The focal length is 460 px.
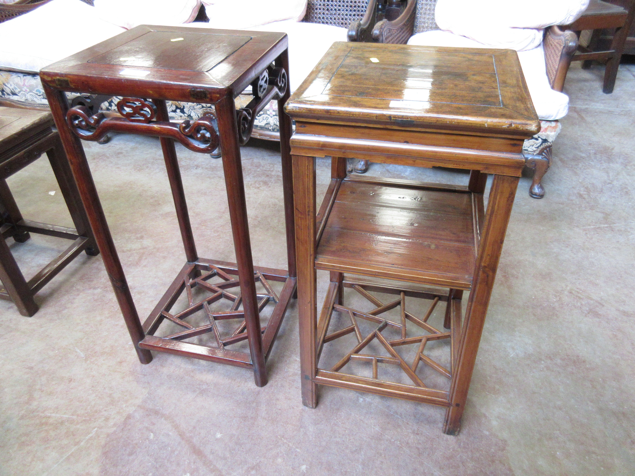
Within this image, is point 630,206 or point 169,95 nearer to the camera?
point 169,95

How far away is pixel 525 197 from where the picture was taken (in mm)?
2340

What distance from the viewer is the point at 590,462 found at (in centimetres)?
121

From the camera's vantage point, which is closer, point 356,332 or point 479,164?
point 479,164

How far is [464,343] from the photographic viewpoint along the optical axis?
109 cm

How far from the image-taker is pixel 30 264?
1.94m

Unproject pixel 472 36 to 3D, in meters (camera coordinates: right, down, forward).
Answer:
(0.85, -1.11, 2.53)

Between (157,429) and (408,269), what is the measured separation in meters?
0.84

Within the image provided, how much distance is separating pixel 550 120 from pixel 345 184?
1.36m

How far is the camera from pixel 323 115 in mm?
882

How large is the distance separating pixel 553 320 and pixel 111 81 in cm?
156

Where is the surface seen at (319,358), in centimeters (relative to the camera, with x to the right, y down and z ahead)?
(1, 38, 146)

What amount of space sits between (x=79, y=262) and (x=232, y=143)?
1281 millimetres

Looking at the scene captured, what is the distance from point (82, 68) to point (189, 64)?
0.76 ft

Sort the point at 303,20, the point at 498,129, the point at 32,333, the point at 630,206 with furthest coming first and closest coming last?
the point at 303,20, the point at 630,206, the point at 32,333, the point at 498,129

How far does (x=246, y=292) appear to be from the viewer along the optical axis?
1.21m

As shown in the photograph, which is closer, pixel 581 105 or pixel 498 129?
pixel 498 129

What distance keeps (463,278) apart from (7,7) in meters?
3.54

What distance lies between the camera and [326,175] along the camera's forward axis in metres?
2.49

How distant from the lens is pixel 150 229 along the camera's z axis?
2.12 metres

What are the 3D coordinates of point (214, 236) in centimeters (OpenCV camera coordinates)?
(-46, -1, 208)

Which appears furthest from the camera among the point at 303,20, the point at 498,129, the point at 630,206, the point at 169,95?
the point at 303,20

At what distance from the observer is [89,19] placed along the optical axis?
2947 mm
